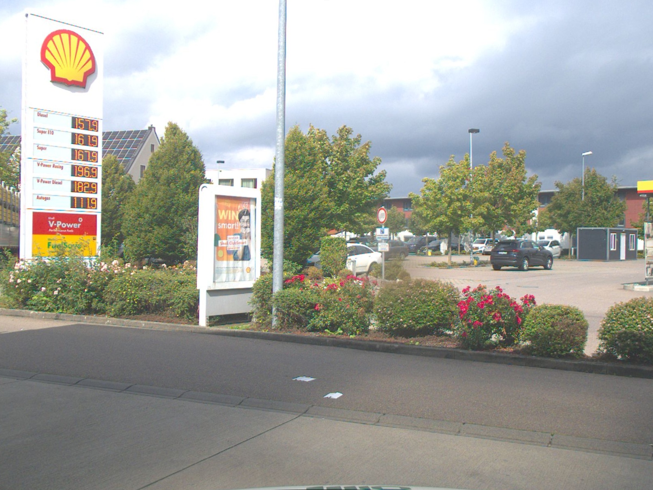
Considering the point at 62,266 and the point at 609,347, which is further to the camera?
the point at 62,266

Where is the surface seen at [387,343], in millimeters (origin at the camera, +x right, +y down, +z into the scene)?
(914, 1402, 9864)

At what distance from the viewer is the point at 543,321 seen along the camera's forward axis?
8.96m

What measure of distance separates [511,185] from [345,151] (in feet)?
48.1

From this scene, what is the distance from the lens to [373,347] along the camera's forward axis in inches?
390

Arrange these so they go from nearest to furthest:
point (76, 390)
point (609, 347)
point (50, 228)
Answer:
point (76, 390) < point (609, 347) < point (50, 228)

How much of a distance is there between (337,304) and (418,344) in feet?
5.68

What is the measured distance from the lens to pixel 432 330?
1064 centimetres

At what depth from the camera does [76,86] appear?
1733 centimetres

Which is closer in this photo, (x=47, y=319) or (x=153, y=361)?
(x=153, y=361)

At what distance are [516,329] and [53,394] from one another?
20.3 feet

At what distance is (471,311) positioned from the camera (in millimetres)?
9353

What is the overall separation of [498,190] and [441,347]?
33787 mm

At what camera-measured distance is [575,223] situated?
51.1 metres

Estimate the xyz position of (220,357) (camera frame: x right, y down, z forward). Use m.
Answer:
(-1.50, 1.52, 9.33)

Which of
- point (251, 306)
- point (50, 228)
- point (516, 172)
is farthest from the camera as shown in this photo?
point (516, 172)

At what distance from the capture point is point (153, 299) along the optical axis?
13.5m

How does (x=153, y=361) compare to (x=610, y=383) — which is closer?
(x=610, y=383)

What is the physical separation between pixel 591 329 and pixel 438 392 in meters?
3.06

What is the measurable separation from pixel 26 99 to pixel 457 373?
13583 mm

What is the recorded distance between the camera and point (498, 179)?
139 ft

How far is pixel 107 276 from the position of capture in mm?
14347

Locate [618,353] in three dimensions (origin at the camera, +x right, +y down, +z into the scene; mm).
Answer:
(3888, 1371, 8808)
